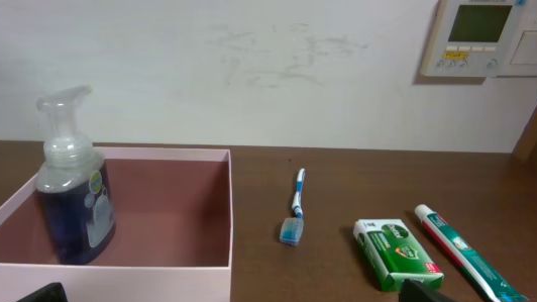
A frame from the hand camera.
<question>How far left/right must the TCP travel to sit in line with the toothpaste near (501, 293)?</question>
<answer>Right by 26.1cm.</answer>
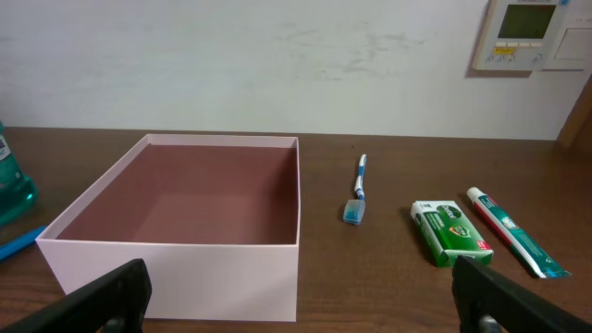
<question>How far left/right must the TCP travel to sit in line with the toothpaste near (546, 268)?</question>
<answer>Right by 26.0cm.</answer>
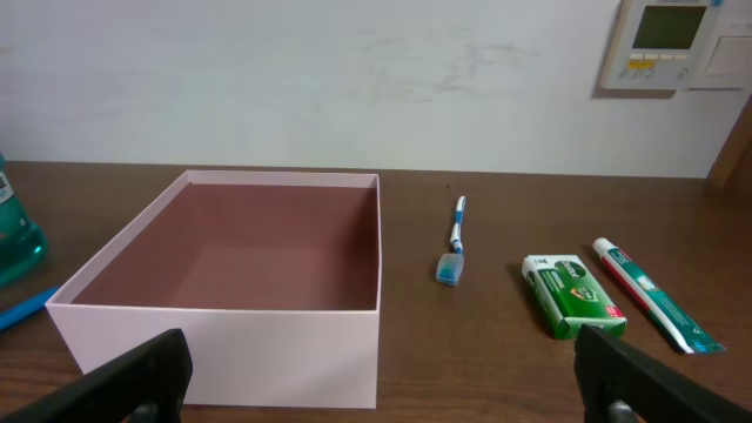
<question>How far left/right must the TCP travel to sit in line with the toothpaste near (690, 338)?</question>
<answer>Right by 25.9cm.</answer>
